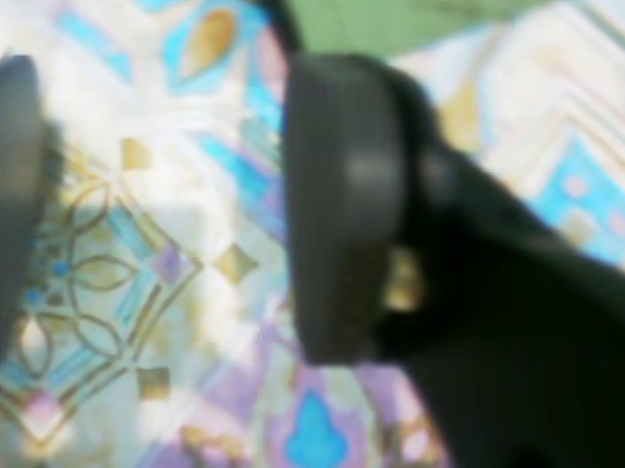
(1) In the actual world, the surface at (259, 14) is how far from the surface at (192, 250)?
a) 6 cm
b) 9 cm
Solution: a
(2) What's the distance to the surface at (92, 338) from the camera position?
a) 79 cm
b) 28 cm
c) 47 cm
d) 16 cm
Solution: d
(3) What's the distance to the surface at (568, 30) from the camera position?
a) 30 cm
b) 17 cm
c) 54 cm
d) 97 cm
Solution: b
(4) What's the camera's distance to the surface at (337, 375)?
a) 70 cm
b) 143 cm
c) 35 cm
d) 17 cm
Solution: d
